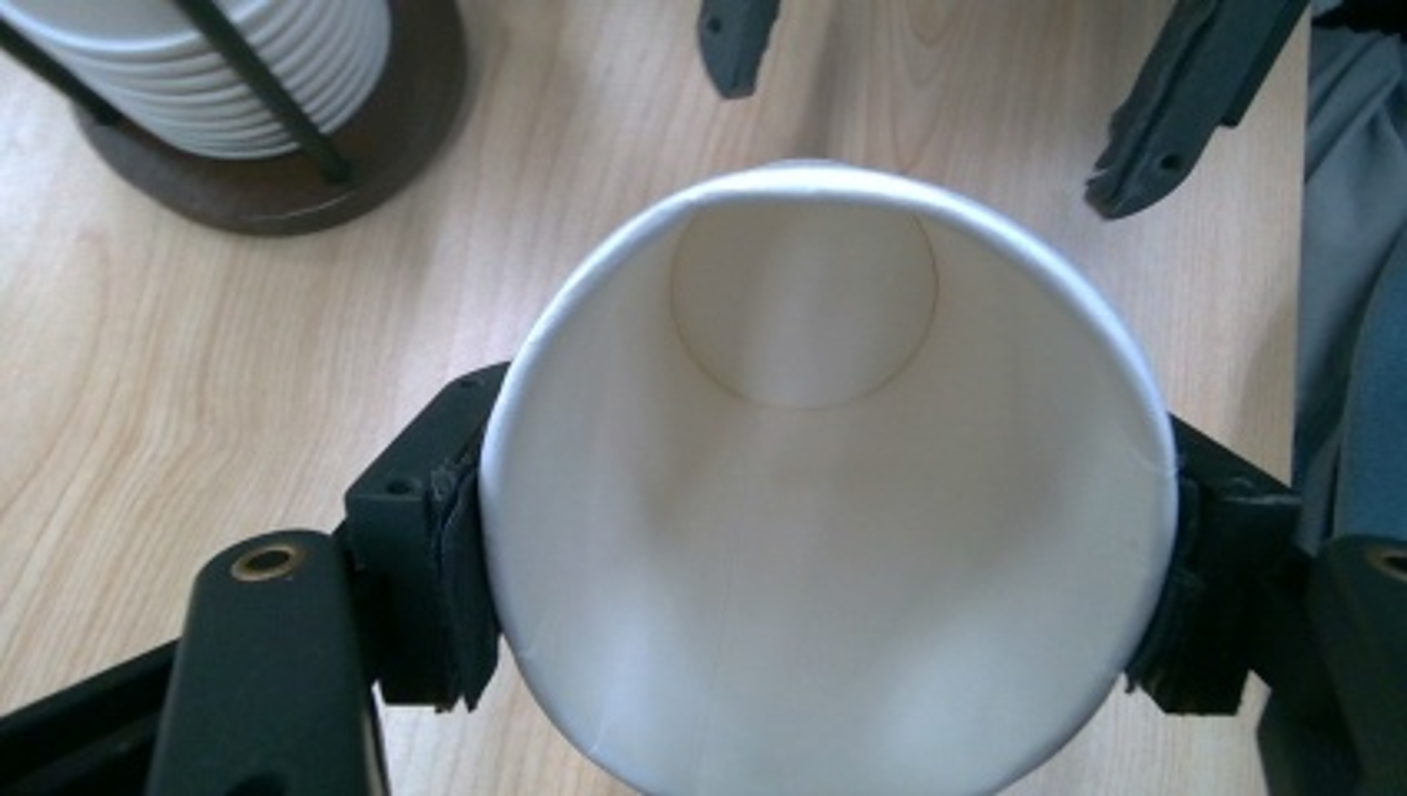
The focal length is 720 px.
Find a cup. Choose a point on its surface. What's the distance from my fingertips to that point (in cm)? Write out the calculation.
Where the fingertips would meet: pixel (767, 411), depth ≈ 11.2 cm
Cup: pixel (827, 482), depth ≈ 11.3 cm
Forward = object depth - fingertip depth = 11.3 - 11.2 = 0.1 cm
Right of the fingertips ≈ 1.0 cm
Down from the fingertips ≈ 1.1 cm
Straight-line distance = √(forward² + right² + down²) = √(0.1² + 1.0² + 1.1²) = 1.5 cm
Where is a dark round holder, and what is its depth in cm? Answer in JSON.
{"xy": [257, 197], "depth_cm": 19.3}
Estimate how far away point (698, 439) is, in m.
0.112
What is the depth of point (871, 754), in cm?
8.1
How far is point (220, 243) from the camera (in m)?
0.202
